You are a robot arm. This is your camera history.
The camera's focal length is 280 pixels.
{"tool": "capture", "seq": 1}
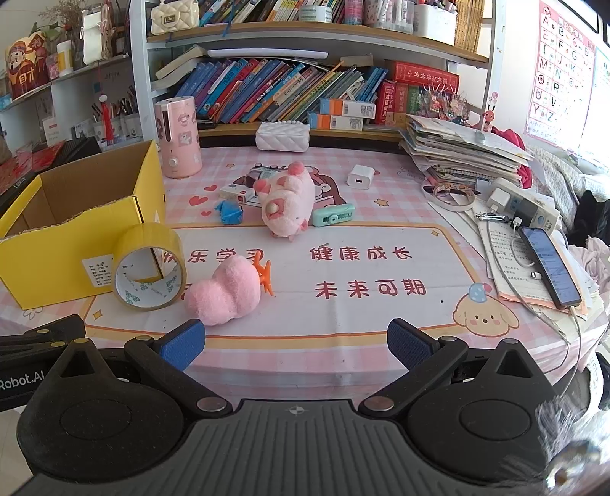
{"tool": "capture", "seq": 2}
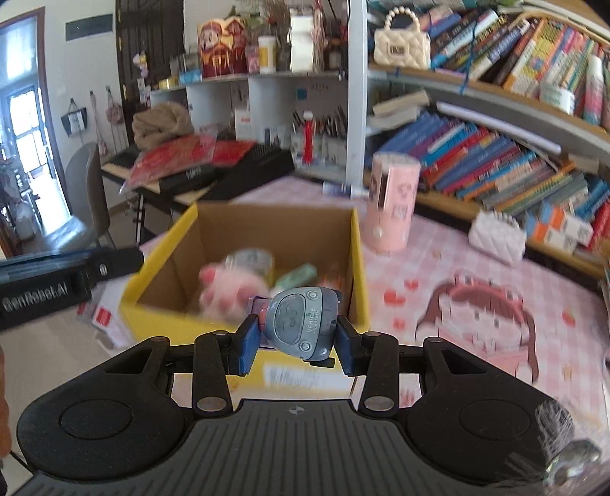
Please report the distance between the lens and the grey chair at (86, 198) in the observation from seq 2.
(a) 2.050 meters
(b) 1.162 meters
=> (b) 1.162 meters
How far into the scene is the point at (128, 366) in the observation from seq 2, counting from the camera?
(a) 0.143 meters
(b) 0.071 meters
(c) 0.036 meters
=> (b) 0.071 meters
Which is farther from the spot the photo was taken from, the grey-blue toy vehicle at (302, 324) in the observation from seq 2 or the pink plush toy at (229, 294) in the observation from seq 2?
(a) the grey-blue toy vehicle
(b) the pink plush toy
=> (b) the pink plush toy
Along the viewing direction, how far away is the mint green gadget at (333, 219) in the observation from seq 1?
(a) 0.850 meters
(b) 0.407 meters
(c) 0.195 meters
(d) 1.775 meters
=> (b) 0.407 meters
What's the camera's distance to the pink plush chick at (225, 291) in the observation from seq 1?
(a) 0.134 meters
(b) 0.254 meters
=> (b) 0.254 meters
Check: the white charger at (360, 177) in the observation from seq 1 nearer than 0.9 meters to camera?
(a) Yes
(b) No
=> (a) Yes
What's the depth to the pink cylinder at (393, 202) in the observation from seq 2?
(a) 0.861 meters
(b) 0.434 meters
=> (b) 0.434 meters
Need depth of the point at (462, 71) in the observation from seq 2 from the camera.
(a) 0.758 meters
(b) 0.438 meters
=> (b) 0.438 meters
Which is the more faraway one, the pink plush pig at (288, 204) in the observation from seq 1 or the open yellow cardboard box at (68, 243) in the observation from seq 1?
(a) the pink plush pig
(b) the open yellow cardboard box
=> (a) the pink plush pig
